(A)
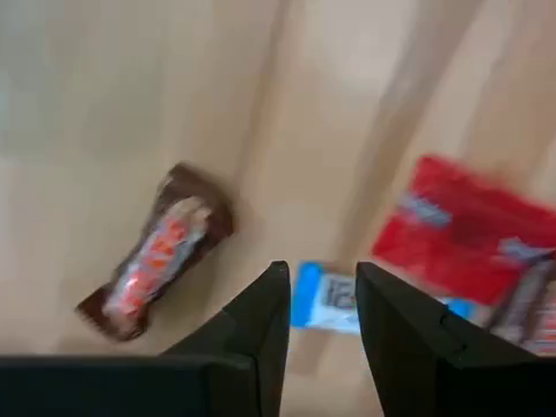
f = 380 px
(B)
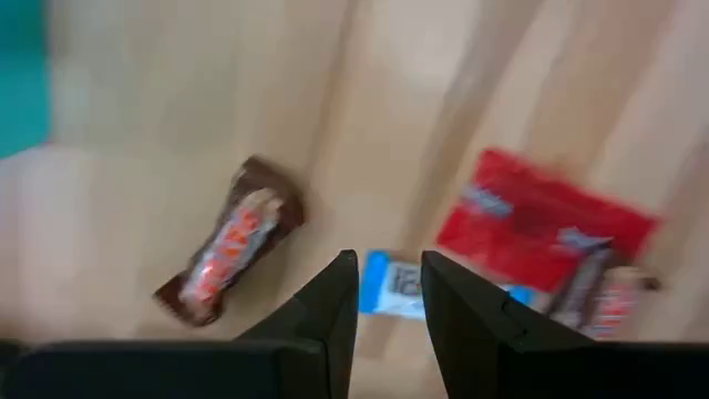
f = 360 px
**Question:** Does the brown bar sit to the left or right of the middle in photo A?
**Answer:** left

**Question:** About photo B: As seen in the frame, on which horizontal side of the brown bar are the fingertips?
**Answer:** right

